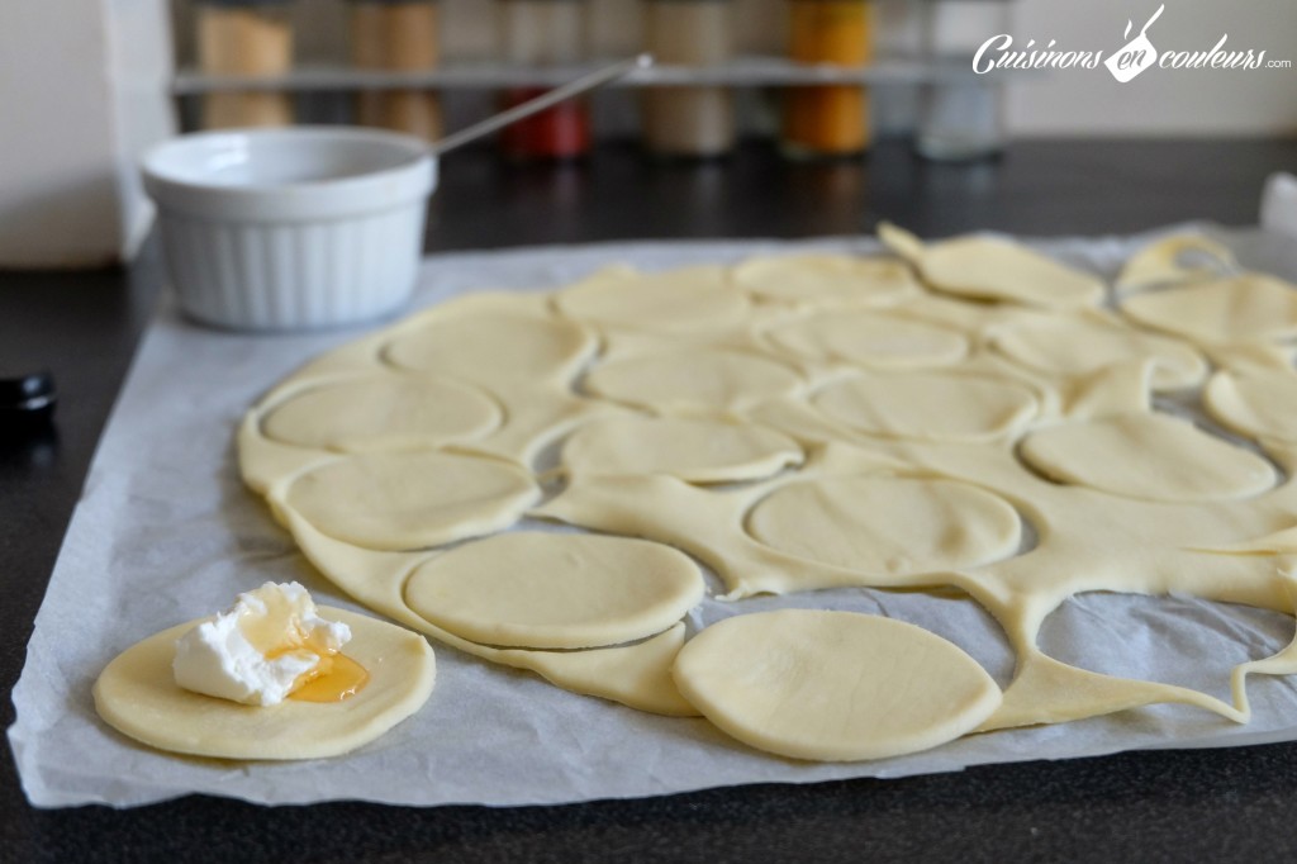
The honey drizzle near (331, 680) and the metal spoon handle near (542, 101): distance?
approximately 0.302 m
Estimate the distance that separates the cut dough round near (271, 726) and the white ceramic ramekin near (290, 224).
approximately 0.261 m
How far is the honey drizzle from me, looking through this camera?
approximately 0.496 m
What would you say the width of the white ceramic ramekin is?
approximately 0.088 m
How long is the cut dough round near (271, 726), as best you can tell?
approximately 0.076 m
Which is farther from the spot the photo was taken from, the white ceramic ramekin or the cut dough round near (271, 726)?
the white ceramic ramekin
